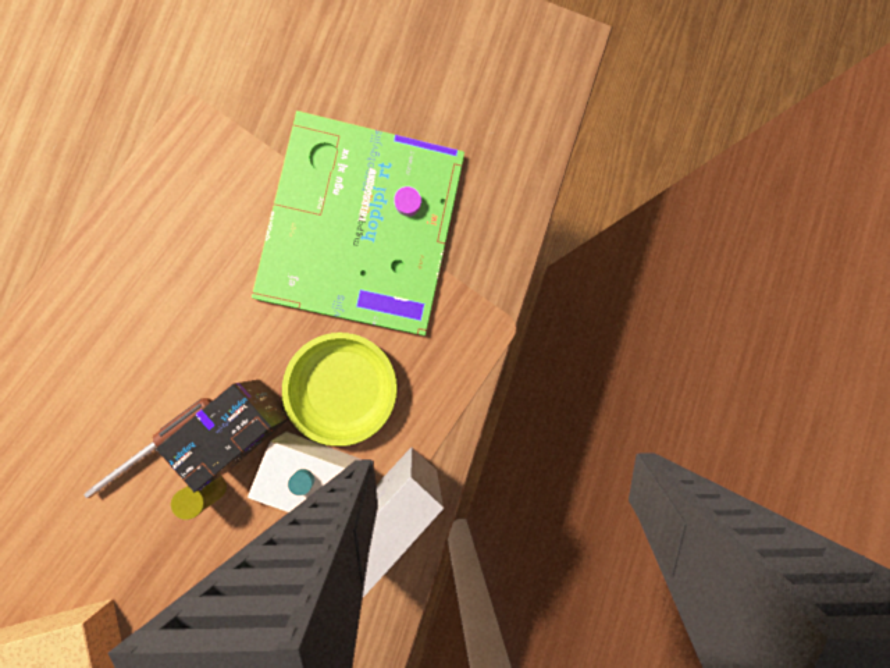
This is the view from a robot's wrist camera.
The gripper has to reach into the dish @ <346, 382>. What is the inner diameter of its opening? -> 0.091 m
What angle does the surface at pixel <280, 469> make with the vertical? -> 90 degrees
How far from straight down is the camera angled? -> 5 degrees
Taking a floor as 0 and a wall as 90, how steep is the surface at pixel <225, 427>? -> 0 degrees
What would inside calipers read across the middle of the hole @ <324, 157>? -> 0.029 m
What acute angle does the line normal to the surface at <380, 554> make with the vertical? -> 0 degrees
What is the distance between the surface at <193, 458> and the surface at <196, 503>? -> 0.043 m
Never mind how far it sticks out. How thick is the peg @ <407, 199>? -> 0.025 m
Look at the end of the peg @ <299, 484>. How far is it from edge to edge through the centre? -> 0.019 m
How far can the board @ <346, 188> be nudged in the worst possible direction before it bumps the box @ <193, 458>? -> 0.072 m
